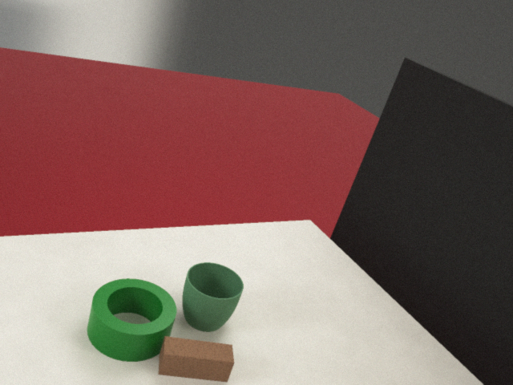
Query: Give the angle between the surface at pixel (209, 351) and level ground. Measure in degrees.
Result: 0
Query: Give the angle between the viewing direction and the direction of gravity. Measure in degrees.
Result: 65
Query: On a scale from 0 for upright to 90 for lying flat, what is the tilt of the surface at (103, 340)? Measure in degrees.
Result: 0
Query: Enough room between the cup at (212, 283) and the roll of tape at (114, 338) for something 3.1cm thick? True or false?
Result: false
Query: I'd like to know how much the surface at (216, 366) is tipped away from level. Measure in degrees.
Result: 90
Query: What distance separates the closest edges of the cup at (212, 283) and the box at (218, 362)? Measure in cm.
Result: 4.8
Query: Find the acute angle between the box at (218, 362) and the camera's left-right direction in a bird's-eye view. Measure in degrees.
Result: 8
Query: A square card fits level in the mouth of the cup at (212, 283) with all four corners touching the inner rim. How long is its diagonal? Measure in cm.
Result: 8.3
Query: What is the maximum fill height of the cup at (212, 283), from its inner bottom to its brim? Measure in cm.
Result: 6.8
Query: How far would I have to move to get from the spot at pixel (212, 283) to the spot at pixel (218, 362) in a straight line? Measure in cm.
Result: 16.3
